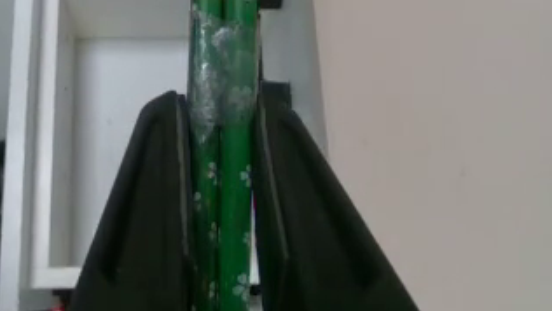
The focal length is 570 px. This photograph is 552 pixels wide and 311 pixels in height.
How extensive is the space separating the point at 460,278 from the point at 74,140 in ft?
1.647

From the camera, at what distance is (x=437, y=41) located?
0.301 metres

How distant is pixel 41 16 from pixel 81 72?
142 millimetres

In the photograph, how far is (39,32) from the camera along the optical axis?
0.531 m

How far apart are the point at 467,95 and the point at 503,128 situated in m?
0.024

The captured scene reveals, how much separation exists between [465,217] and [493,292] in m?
0.035

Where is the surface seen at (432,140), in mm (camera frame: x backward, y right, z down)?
(-287, 72, -8)

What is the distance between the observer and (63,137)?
58.6 cm

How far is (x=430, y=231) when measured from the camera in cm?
27.7

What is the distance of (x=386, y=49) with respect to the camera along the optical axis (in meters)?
0.291

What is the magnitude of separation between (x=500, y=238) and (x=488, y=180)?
27 millimetres

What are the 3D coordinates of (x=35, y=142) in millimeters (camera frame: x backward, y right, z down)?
(-510, -228, -12)

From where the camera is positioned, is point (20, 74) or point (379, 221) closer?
point (379, 221)

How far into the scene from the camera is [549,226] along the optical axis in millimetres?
295

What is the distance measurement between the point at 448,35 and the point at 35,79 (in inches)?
15.03

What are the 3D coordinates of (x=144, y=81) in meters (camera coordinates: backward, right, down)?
(-0.689, -0.165, -0.093)

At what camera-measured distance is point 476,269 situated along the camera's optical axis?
0.917 ft

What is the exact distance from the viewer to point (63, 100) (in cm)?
58.9

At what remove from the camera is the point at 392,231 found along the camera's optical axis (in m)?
0.272
